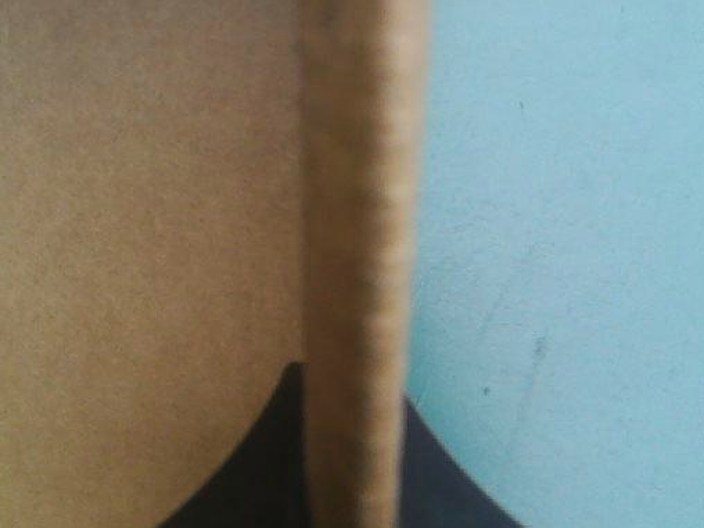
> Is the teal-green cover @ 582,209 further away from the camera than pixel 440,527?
Yep
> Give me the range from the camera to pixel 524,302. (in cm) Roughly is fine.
39 cm
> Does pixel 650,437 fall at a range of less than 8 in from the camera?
Nope
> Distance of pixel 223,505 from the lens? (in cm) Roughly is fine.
8 cm
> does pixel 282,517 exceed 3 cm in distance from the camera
Yep
